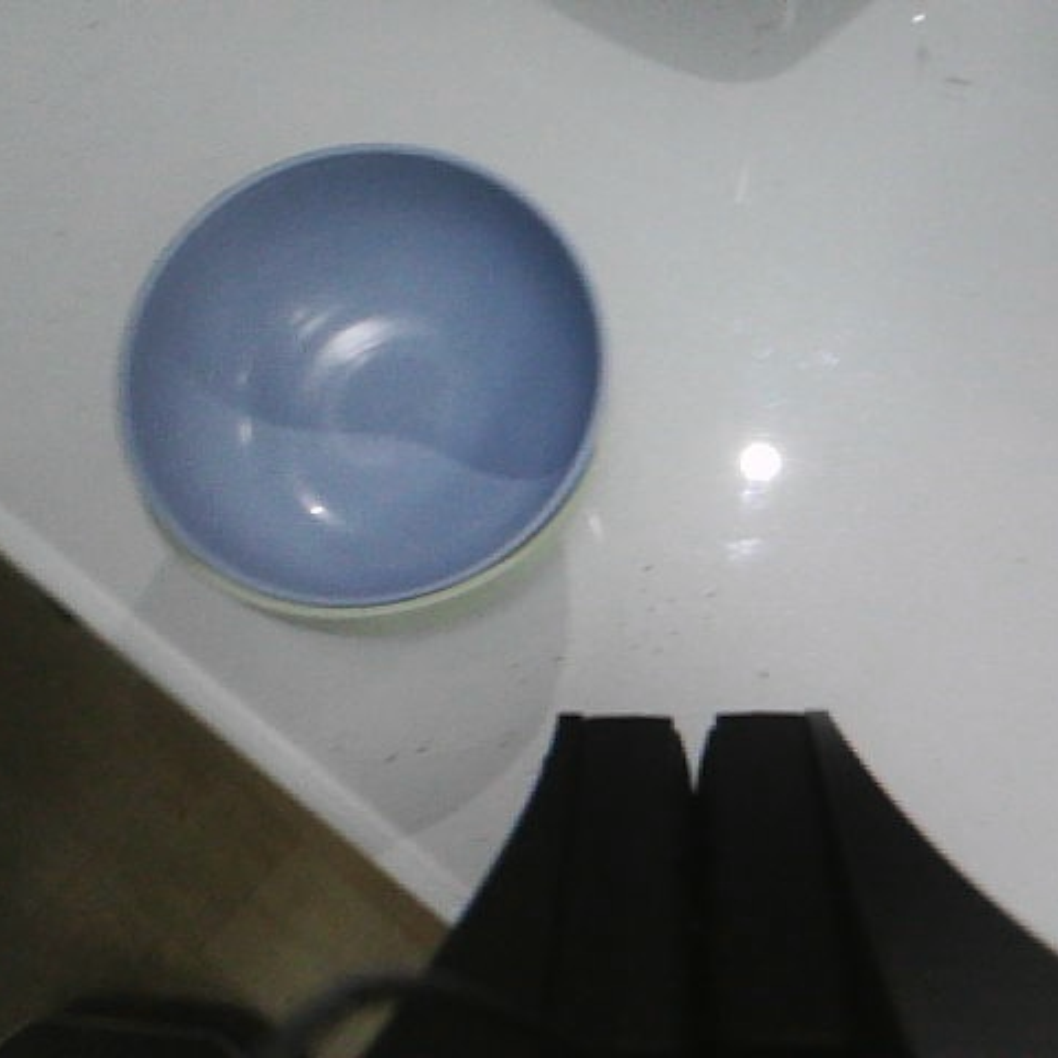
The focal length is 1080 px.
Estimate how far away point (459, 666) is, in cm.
34.6
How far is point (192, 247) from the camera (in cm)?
31.5
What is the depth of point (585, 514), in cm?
37.5
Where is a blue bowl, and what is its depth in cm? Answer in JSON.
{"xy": [364, 358], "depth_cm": 36.2}
